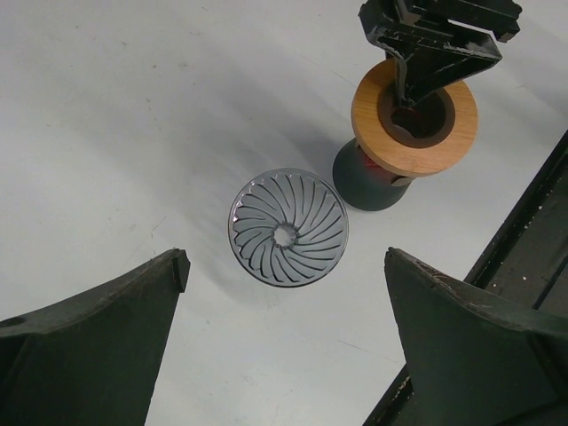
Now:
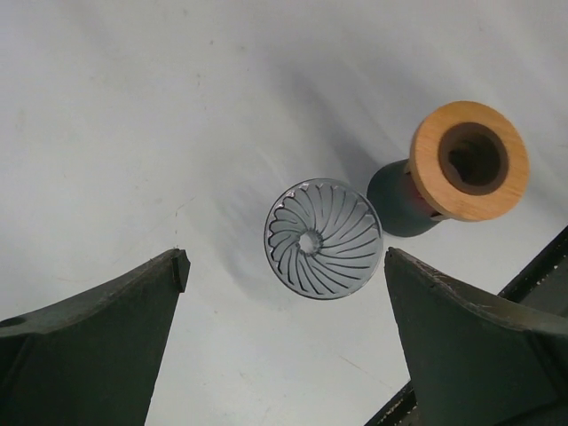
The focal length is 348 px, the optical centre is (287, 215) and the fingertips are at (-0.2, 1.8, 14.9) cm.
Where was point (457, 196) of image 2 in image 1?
[407, 152]
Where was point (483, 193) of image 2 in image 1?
[433, 143]
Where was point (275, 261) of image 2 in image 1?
[245, 258]
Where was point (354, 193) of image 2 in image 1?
[310, 177]
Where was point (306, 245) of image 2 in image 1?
[283, 239]
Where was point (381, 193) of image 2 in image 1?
[345, 173]
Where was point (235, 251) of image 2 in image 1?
[215, 259]
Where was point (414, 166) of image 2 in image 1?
[357, 132]
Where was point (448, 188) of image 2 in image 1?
[396, 147]
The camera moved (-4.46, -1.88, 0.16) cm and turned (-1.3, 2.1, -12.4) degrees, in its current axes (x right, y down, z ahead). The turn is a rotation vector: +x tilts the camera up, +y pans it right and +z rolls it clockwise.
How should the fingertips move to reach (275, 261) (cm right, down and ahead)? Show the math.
Match in image 1: (245, 258)
Lens distortion: small
Without the rotation = (245, 258) rotated by (1.3, -2.1, 12.4) degrees = (225, 239)
Shift in x = 225 - 275 = -50 px
Pixels from centre = 225 - 287 = -62 px
Depth = (focal length * move right - pixels from centre * move ahead) / shift = (348 * (-4.46) - (-62) * 0.16) / (-50) = (-1552.08 - (-9.92)) / (-50) = -1542.16 / (-50) = 30.8 cm
Right of the camera = (x - centre x) * depth / focal length = (275 - 287) * 30.8 / 348 = -1.1 cm
Down from the camera = (y - centre y) * depth / focal length = (261 - 215) * 30.8 / 348 = 4.1 cm
Offset = (right, down, depth) - fingertips = (-1.1, 4.1, 30.8) - (-0.2, 1.8, 14.9) = (-0.9, 2.3, 15.9) cm
Between the fingers? no
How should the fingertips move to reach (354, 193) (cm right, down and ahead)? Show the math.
Match in image 1: (310, 177)
Lens distortion: small
Without the rotation = (310, 177) rotated by (1.3, -2.1, 12.4) degrees = (306, 174)
Shift in x = 306 - 354 = -48 px
Pixels from centre = 306 - 287 = 19 px
Depth = (focal length * move right - pixels from centre * move ahead) / shift = (348 * (-4.46) - 19 * 0.16) / (-48) = (-1552.08 - 3.04) / (-48) = -1555.12 / (-48) = 32.4 cm
Right of the camera = (x - centre x) * depth / focal length = (354 - 287) * 32.4 / 348 = 6.2 cm
Down from the camera = (y - centre y) * depth / focal length = (193 - 215) * 32.4 / 348 = -2.0 cm
Offset = (right, down, depth) - fingertips = (6.2, -2.0, 32.4) - (-0.2, 1.8, 14.9) = (6.4, -3.8, 17.5) cm
Between the fingers? no
